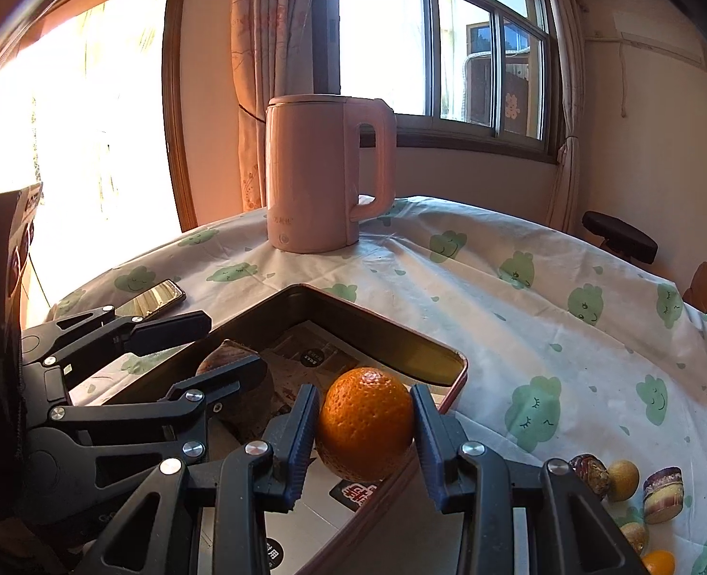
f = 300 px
Camera-to-spot at (250,336) range? Tell me briefly. -> Estimated at 210 mm.
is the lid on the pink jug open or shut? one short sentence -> The lid is shut.
For this image, is the brown fruit at (226,354) less than 88 mm away from the camera? True or false? -> false
how far away is the spot at (179,227) from the camera in this shot
Tell me briefly. -> 952 mm from the camera.
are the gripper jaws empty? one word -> No
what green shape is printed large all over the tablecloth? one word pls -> Clouds
